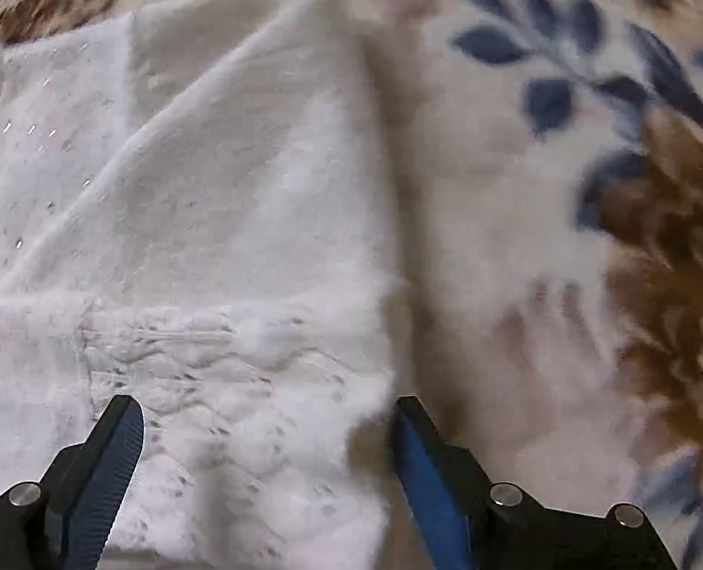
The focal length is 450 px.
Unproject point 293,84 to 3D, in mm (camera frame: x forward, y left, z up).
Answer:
(154, 19, 75)

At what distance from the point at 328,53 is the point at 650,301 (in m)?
0.159

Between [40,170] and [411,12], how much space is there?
0.179 m

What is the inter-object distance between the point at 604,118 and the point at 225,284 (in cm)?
16.5

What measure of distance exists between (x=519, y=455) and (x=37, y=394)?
19.3 cm

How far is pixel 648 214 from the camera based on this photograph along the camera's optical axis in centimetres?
15.2

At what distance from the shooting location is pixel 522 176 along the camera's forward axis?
16.1cm

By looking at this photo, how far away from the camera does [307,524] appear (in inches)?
5.21

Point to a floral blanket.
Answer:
[673,200]

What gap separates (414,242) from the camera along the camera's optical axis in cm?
16.3

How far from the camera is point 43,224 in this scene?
15.8 cm

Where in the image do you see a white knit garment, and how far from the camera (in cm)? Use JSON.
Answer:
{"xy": [148, 229], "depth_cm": 15.2}

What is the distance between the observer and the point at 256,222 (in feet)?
0.499

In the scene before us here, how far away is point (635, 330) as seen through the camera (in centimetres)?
15.2

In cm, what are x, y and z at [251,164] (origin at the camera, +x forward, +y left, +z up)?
(15.4, 3.5, 4.3)

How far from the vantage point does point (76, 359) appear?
14.5cm
